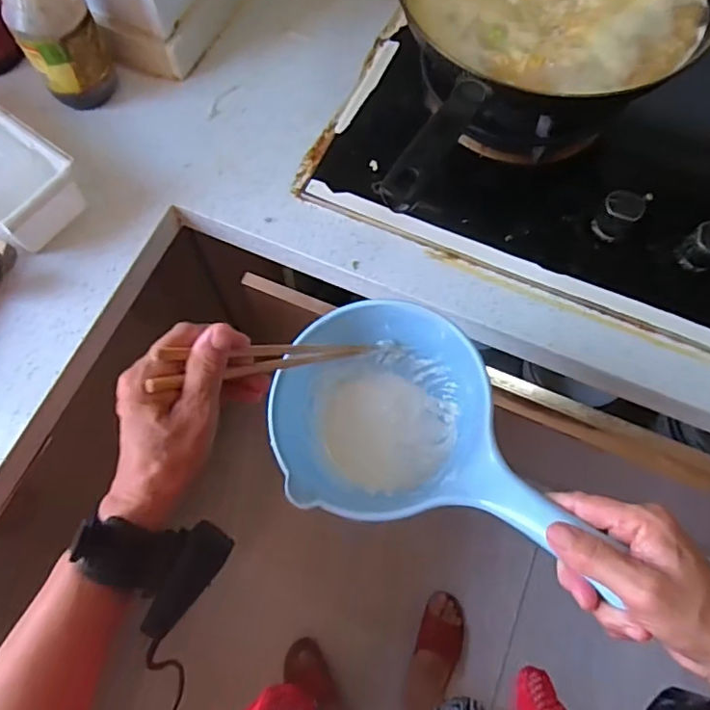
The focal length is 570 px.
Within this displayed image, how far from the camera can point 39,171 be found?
57.2 centimetres

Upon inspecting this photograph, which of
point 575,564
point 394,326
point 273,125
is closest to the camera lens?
point 575,564

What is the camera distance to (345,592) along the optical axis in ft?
4.01

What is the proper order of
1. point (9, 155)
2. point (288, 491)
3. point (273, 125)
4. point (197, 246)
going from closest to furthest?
point (288, 491) → point (9, 155) → point (273, 125) → point (197, 246)

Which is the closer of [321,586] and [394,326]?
[394,326]

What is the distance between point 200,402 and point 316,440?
158mm

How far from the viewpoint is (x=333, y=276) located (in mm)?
624

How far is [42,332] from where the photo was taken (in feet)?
1.94

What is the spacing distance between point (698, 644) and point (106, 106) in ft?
2.58

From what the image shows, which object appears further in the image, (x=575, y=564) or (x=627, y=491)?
(x=627, y=491)

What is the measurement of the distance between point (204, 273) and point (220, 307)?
2.65 inches

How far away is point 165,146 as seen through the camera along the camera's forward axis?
67.8cm

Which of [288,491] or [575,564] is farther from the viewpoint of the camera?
[288,491]

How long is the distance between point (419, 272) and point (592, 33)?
11.27 inches

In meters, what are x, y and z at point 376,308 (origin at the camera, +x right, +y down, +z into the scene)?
(0.018, -0.042, 0.505)

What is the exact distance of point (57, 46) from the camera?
1.939ft

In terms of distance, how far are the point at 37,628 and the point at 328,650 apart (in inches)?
38.31

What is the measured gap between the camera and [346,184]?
640mm

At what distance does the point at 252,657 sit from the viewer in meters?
1.17

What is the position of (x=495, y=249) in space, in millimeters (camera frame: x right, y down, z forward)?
(151, -115, 613)

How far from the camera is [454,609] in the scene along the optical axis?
1.18 metres

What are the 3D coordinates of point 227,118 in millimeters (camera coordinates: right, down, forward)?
(-159, -295, 686)

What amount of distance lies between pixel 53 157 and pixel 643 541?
2.067ft
